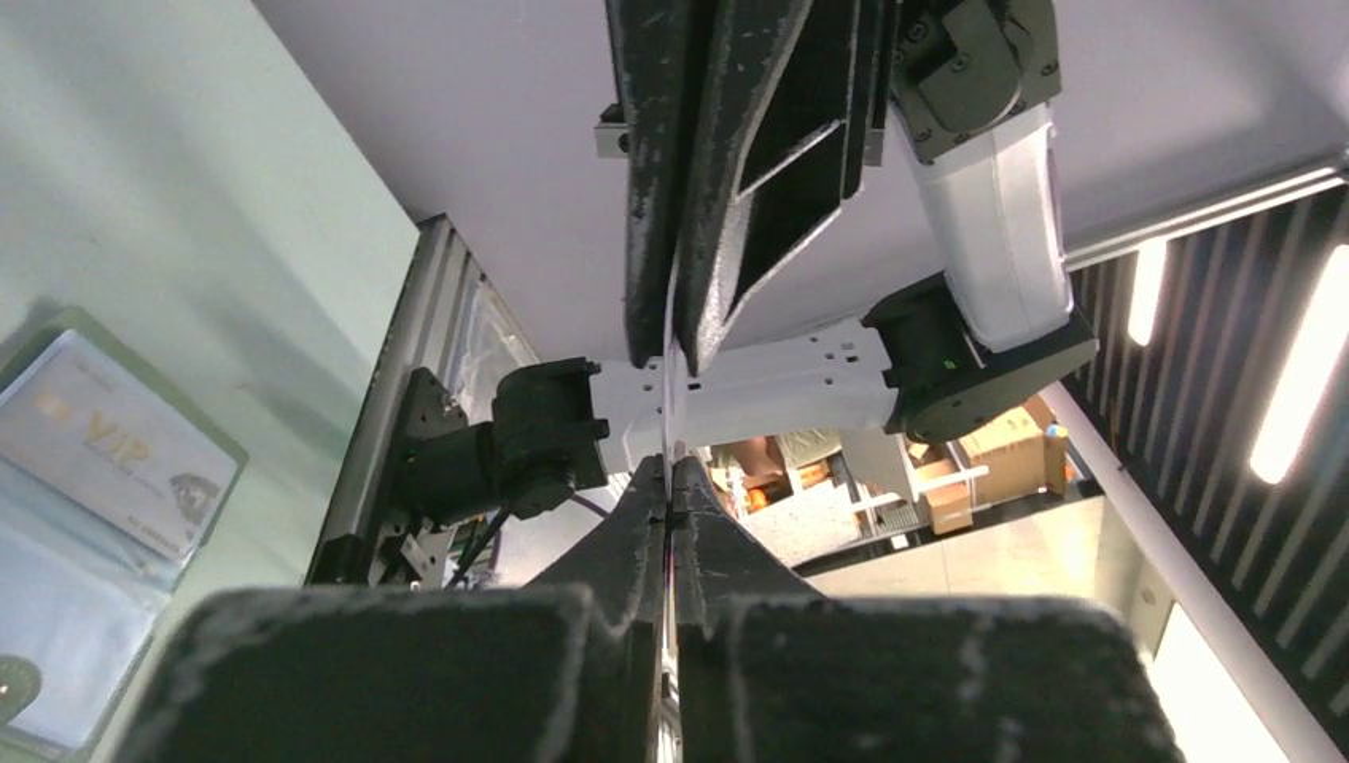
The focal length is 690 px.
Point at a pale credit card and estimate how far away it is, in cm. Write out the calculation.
Position in the image: (96, 436)
Edge pixels: (78, 502), (147, 389)
Span in pixels = √((147 - 78)² + (502 - 389)²) = 132 px
Physical span ≈ 5.9 cm
Distance from the camera = focal length · physical span / span in pixels = 690 · 5.9 / 132 = 30.8 cm
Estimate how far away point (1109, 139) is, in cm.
70.2
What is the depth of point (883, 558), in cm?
427.6
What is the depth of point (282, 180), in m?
0.461
